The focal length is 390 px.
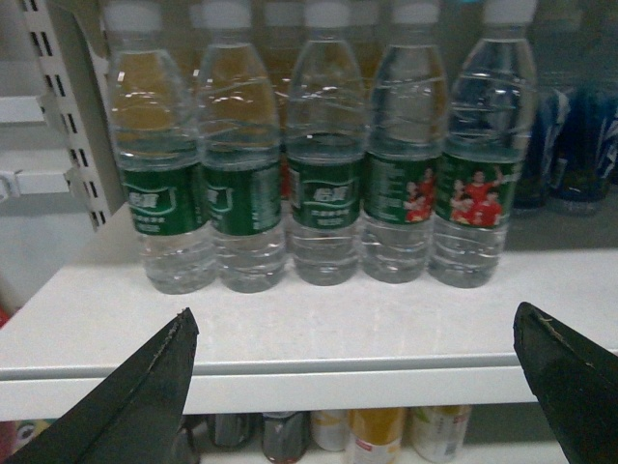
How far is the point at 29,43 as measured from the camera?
47.3cm

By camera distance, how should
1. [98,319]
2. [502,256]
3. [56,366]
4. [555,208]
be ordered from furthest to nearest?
[555,208] > [502,256] > [98,319] > [56,366]

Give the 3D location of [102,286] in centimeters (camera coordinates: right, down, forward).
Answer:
(-20.0, 4.1, 35.8)

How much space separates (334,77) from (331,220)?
107 millimetres

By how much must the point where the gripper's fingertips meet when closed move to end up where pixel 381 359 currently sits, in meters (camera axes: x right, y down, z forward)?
(0.037, 0.062, 0.180)

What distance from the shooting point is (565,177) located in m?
0.462

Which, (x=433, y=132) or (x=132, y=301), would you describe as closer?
(x=433, y=132)

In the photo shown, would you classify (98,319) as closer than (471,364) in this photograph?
No

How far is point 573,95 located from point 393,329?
33.1 cm

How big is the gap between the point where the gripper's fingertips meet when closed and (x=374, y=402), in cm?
20.4

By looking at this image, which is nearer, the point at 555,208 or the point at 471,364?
the point at 471,364

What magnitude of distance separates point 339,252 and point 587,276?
0.773 feet

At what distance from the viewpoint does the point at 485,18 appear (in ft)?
0.858

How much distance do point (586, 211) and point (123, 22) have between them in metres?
0.511

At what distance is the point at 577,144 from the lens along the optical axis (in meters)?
0.442

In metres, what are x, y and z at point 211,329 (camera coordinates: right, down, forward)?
(-0.084, 0.069, 0.307)

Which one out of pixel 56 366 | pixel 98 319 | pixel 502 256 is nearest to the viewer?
pixel 56 366

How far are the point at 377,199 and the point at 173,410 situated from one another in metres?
0.257

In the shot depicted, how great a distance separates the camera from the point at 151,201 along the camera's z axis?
0.969 ft

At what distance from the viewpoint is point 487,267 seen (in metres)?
0.339

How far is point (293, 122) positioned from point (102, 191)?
1.380ft

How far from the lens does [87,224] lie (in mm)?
599

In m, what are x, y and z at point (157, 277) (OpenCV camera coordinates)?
(-0.140, 0.031, 0.338)

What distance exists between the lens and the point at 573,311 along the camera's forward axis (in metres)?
0.319

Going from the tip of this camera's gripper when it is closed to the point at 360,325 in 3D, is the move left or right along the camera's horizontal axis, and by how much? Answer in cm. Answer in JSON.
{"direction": "right", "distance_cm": 2.5}

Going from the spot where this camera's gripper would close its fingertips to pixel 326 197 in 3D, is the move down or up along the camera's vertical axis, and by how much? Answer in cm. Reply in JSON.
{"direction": "up", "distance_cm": 5.8}

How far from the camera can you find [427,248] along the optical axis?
0.349m
